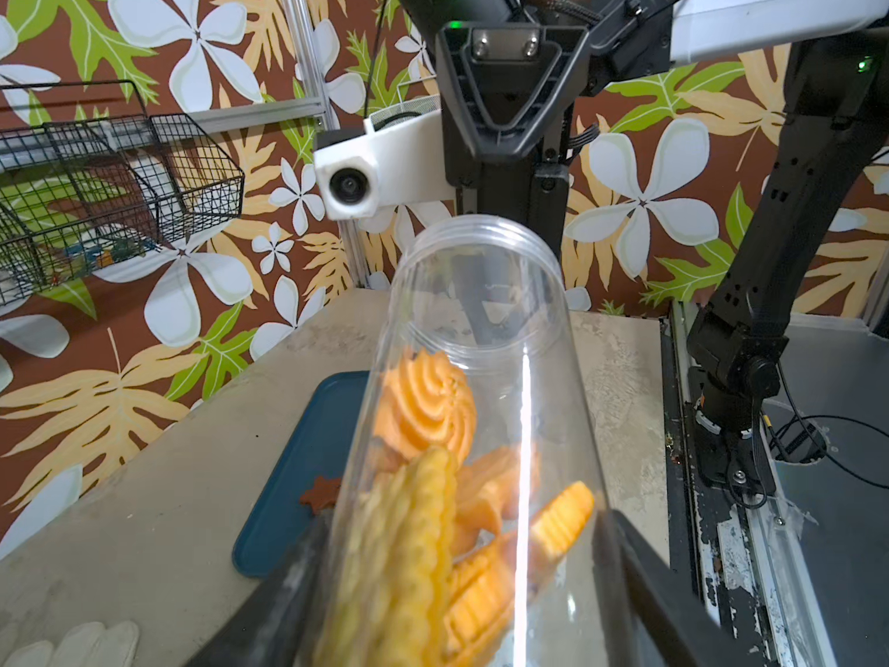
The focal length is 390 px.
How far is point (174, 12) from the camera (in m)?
0.58
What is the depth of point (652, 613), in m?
0.07
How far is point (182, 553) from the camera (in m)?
0.43
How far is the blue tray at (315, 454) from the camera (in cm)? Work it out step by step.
Physical size ≈ 30.2 cm
Edges: (252, 576), (361, 371)
Size in pixels = sqrt((361 - 252)^2 + (576 - 371)^2) = 232 px
Distance from the camera = focal length * physical size / size in pixels = 390 * 30.2 / 232 = 50.8 cm
